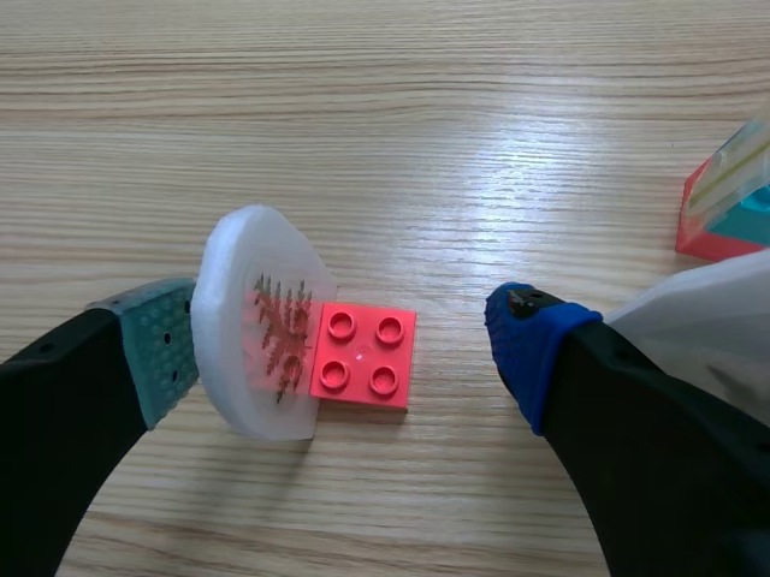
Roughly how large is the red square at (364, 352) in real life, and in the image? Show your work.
True size ~ 3.1 cm
Edge pixels: (357, 401), (371, 307)
Size in the image = sqrt((371 - 357)**2 + (401 - 307)**2) = 95 px
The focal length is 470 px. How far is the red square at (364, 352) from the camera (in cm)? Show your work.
Distance = focal length * true size / size in the image = 470 * 3.1 / 95 = 15.3 cm
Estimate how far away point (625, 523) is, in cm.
8.1
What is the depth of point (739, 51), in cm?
21.0
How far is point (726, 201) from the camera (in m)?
0.152
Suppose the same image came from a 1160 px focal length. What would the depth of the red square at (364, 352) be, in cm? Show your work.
Distance = focal length * true size / size in the image = 1160 * 3.1 / 95 = 37.9 cm
